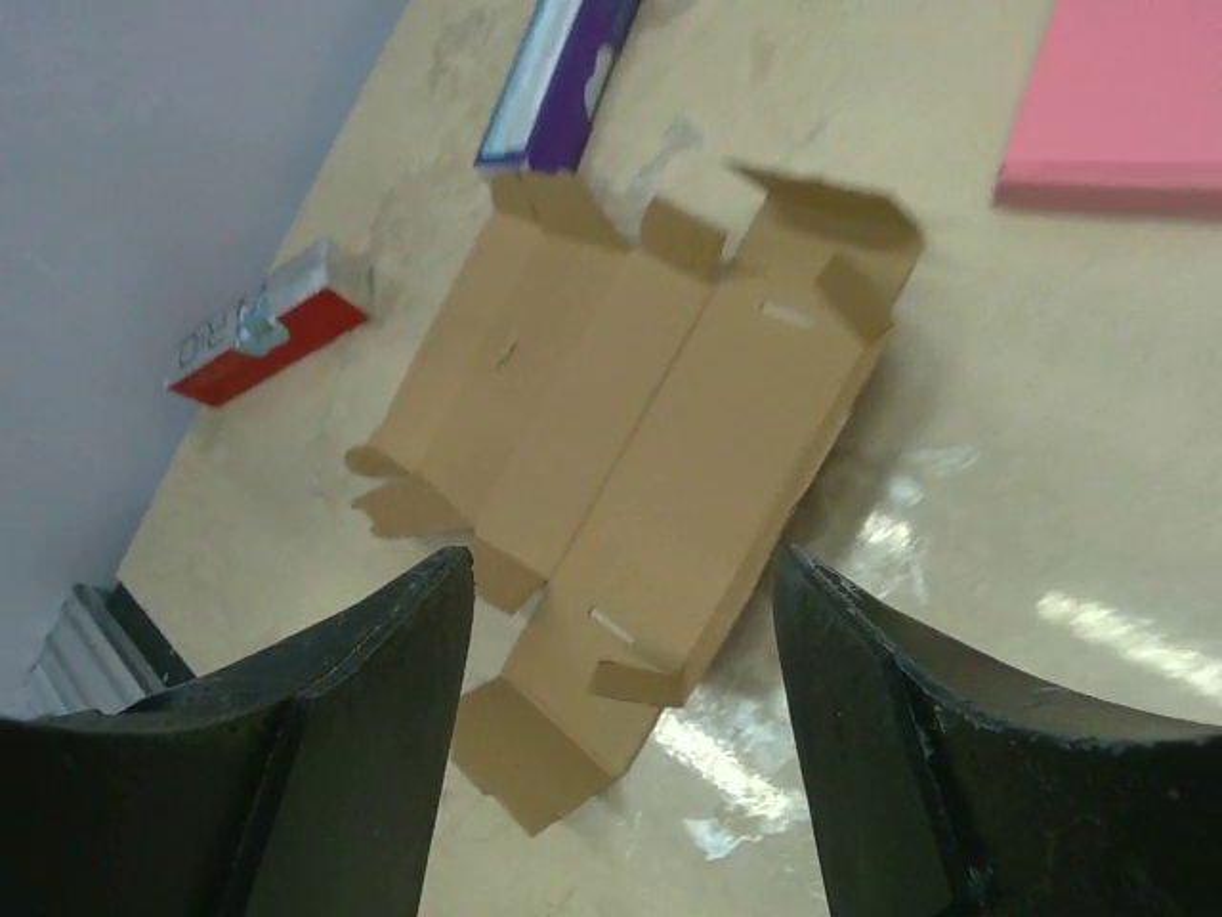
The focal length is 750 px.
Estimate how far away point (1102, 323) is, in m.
0.29
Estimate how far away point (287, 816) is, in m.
0.07
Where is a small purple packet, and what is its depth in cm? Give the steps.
Position in the image: (541, 125)
Edge pixels: (512, 66), (600, 100)
Size in pixels = √((600 − 512)² + (100 − 66)²) = 94 px
Real size ≈ 5.8 cm
Depth = focal length × real size / size in pixels = 750 × 5.8 / 94 = 46.3 cm
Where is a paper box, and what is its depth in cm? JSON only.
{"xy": [1117, 128], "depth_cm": 28.5}
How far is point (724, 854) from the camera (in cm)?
31.4
